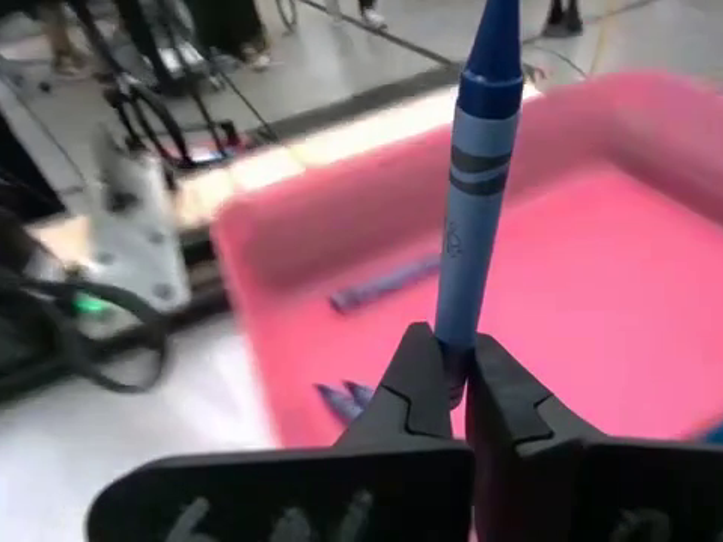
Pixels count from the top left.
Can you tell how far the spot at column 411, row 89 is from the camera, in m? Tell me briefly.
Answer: I'd estimate 2.528 meters.
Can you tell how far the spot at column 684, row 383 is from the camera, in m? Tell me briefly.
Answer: I'd estimate 0.188 meters.
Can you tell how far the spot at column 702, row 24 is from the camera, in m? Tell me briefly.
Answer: I'd estimate 2.526 meters.
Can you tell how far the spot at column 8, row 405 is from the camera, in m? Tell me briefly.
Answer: I'd estimate 0.250 meters.
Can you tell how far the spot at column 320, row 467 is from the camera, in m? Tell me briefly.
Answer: I'd estimate 0.035 meters.
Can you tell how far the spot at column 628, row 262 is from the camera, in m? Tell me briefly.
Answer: I'd estimate 0.242 meters.
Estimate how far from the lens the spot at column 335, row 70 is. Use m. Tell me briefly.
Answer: That's 2.950 meters.
